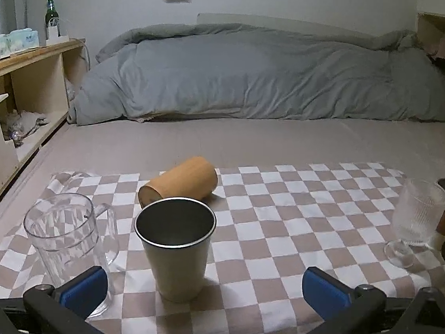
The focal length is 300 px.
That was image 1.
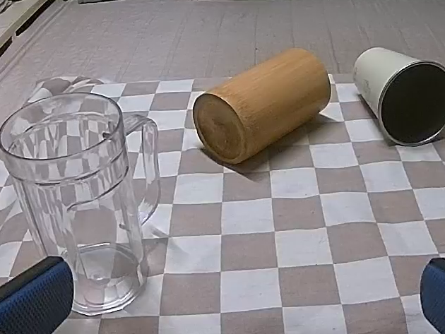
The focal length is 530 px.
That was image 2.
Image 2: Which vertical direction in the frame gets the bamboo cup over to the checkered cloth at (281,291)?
down

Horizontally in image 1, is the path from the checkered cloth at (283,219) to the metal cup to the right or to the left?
left

